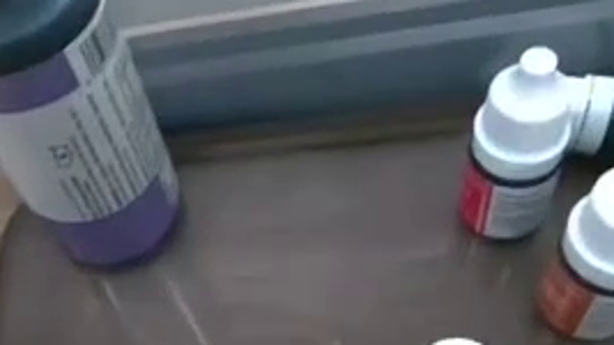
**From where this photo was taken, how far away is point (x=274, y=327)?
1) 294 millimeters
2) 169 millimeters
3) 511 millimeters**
2

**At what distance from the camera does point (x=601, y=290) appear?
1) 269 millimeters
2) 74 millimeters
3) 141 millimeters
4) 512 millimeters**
3

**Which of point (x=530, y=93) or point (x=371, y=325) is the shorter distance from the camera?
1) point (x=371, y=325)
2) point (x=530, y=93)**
2

